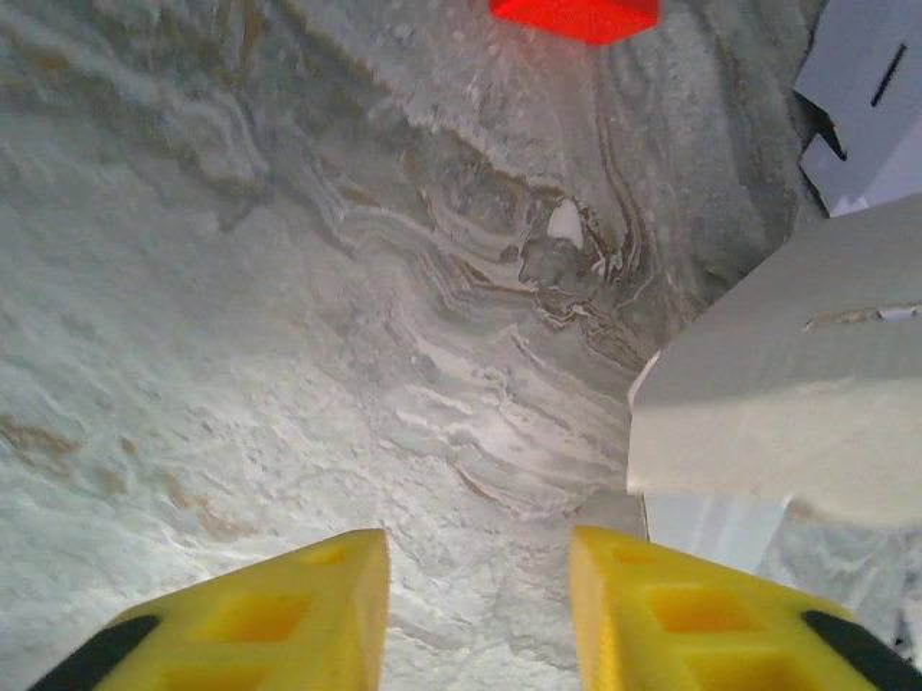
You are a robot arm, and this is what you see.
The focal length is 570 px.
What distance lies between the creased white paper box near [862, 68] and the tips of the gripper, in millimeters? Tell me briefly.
roughly 413 mm
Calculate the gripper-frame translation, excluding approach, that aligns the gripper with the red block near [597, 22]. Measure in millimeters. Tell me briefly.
Roughly 45 mm to the right and 91 mm up.
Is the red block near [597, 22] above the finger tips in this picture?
Yes.
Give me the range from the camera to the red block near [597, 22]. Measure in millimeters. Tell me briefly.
Roughly 208 mm from the viewpoint.
